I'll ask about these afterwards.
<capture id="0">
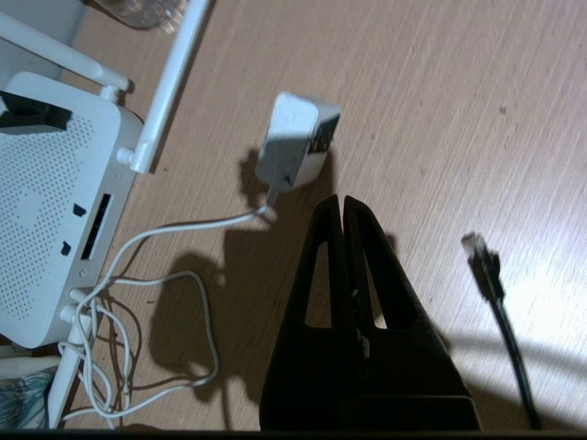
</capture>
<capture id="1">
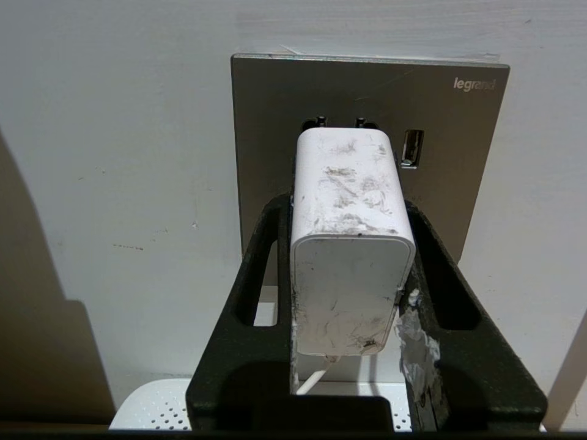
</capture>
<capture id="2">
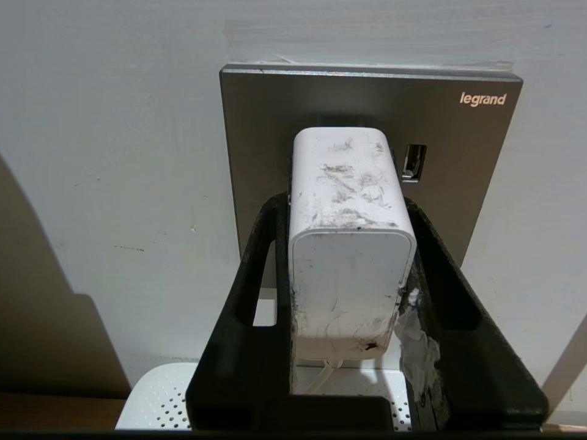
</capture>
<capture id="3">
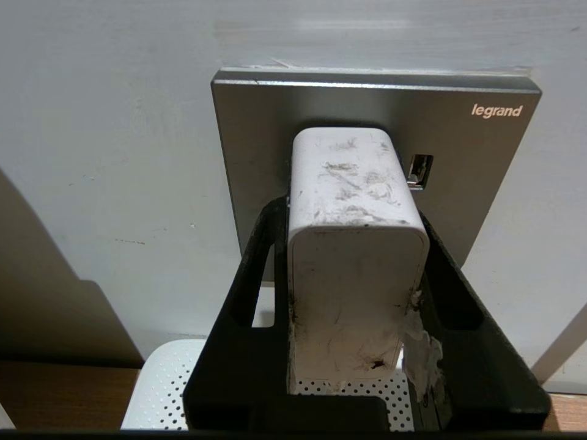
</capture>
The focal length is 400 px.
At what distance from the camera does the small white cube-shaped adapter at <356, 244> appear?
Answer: 91 millimeters.
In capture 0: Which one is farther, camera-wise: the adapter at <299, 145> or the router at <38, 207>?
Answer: The router.
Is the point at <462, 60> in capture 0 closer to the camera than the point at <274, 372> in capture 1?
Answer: No.
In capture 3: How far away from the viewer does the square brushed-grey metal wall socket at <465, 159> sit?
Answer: 120 millimeters.
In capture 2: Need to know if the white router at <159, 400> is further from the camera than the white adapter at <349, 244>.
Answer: Yes.
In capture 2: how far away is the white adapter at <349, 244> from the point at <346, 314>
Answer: 25 millimeters.
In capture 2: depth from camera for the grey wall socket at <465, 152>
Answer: 128 millimeters.
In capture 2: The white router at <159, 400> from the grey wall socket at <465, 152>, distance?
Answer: 194 millimeters.
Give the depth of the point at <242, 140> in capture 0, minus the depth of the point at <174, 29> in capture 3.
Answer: 214 millimeters.
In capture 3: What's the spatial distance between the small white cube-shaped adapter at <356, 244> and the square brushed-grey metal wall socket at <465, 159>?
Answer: 54 millimeters.
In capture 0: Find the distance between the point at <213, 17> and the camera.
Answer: 347 millimeters.
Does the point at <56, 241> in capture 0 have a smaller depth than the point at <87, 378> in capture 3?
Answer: No.
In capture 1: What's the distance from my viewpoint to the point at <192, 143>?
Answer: 156 millimeters.
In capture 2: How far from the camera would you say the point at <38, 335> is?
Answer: 231 millimeters.
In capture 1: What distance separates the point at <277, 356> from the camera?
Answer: 76 millimeters.
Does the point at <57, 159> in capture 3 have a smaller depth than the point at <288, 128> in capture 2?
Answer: No.
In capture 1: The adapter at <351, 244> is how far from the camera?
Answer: 92 millimeters.
